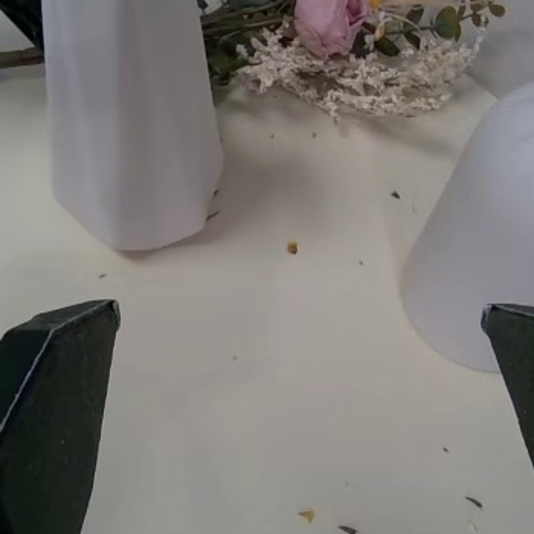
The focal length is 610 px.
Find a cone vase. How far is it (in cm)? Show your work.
Position in the image: (124, 78)
Edges: (46, 75), (206, 65)
Span in pixels = √((206 − 46)² + (75 − 65)²) = 160 px
Actual span ≈ 5.9 cm
Distance from the camera = focal length × actual span / span in pixels = 610 × 5.9 / 160 = 22.5 cm
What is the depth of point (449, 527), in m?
0.238
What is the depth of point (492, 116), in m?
0.225
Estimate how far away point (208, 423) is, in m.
0.250
